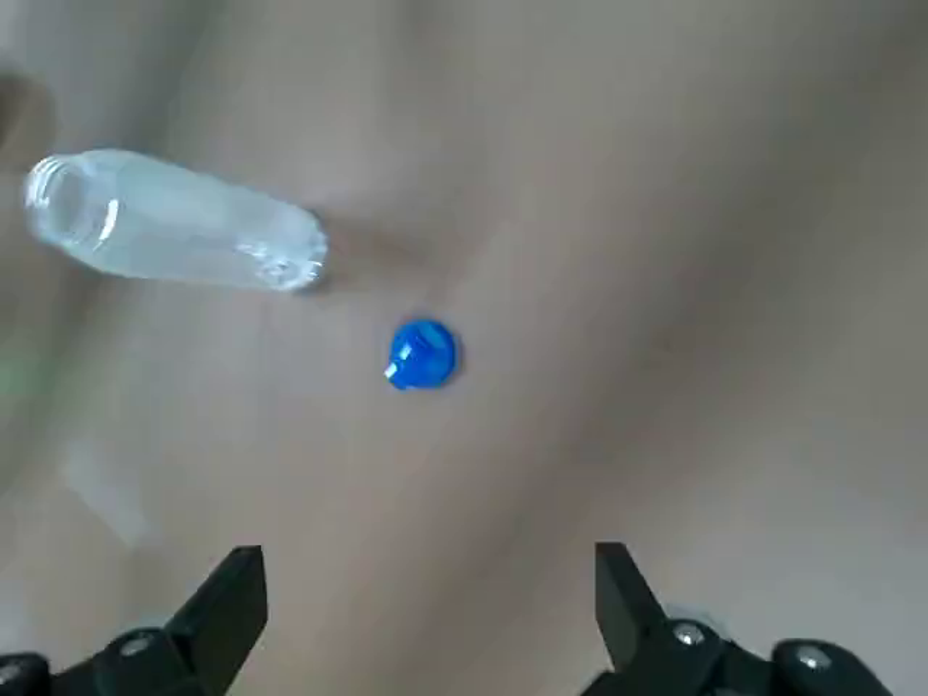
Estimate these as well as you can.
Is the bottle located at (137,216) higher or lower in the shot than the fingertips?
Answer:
Higher.
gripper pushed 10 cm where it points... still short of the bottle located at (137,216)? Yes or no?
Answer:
Yes.
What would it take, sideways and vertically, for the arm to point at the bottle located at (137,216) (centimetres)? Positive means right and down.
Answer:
[-21.0, -11.8]
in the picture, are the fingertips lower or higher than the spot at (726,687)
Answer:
Higher.
